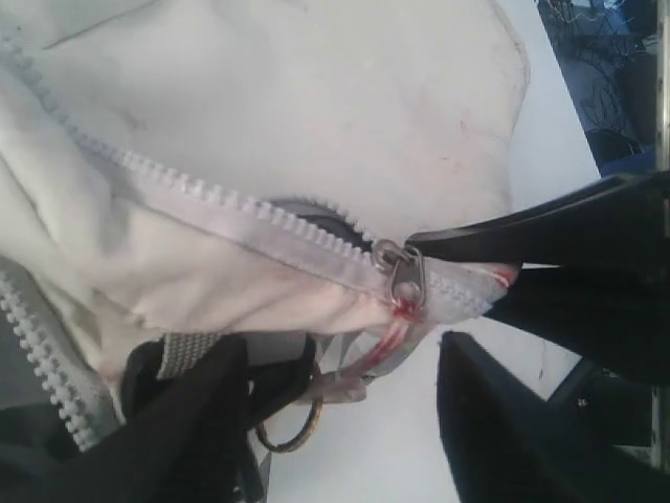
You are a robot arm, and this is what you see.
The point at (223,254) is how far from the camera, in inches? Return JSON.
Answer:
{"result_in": 4.5}
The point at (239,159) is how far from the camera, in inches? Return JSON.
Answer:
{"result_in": 10.8}
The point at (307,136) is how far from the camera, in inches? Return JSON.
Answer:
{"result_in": 12.3}
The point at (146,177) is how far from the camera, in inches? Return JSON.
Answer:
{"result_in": 4.4}
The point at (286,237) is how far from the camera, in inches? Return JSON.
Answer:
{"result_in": 4.7}
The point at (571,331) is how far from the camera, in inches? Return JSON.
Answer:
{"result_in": 6.4}
